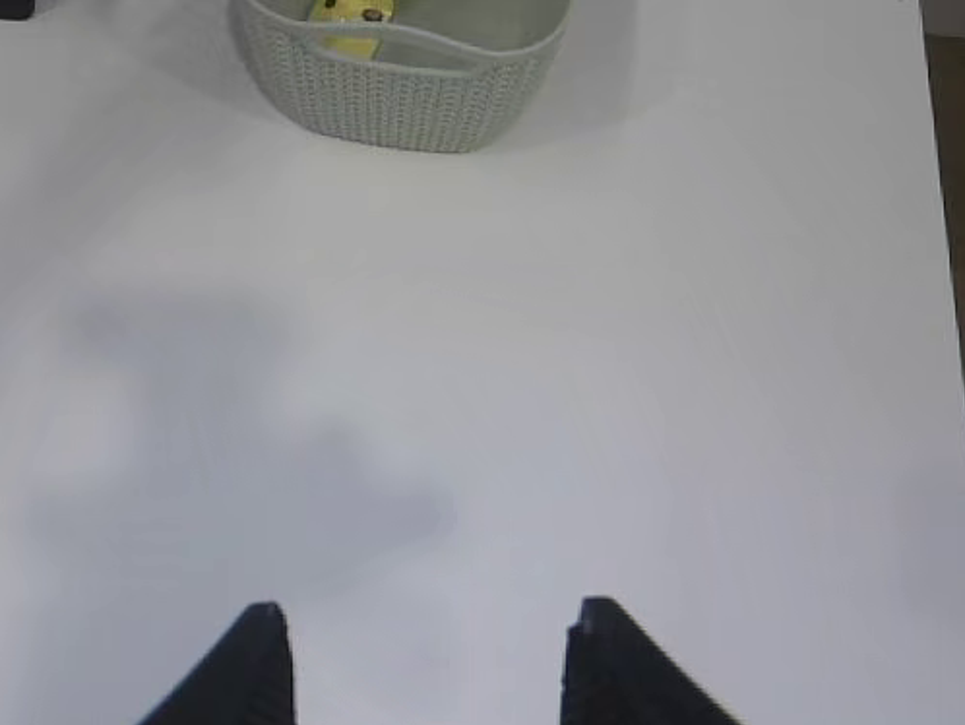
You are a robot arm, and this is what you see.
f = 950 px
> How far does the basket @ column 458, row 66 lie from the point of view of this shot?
41.4 cm.
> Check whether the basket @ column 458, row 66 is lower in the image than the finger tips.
No.
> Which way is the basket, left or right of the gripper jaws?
Right.
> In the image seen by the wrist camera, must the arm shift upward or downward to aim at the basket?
Up.
